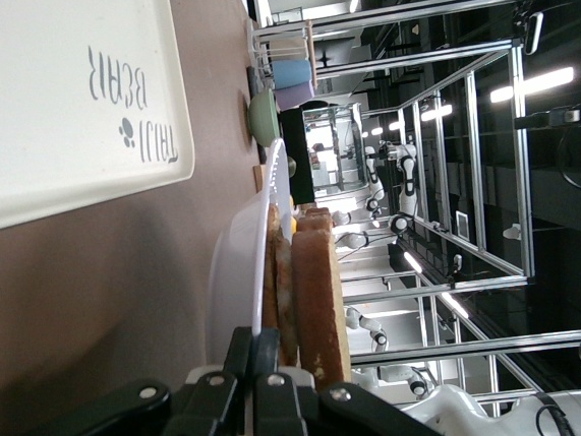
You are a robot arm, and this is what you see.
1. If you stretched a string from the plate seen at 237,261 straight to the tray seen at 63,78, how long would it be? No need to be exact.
About 12cm, straight-line.
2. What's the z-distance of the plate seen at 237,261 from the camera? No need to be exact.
It's 18cm away.
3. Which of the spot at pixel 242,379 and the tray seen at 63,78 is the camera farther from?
The tray seen at 63,78 is deeper.
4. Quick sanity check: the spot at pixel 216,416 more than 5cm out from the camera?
Yes
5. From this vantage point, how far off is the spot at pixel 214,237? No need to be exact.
Roughly 44cm.
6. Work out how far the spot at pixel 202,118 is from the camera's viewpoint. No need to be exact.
Around 46cm.
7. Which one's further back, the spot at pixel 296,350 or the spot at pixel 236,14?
That's the spot at pixel 236,14.
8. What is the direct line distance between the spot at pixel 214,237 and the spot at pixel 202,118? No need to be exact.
Around 14cm, point to point.
